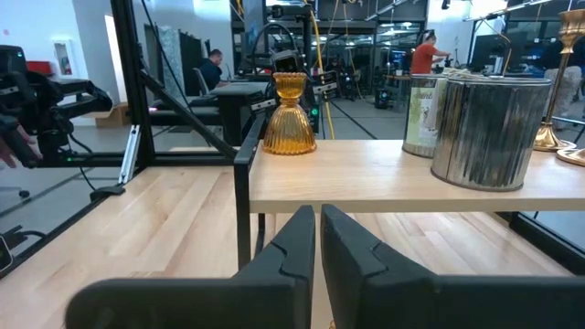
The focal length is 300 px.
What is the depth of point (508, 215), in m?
0.495
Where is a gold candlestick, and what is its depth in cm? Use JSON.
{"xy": [547, 143], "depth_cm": 37.4}
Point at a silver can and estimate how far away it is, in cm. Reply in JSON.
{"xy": [494, 105], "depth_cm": 23.5}
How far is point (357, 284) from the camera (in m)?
0.064
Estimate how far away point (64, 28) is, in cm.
333.9
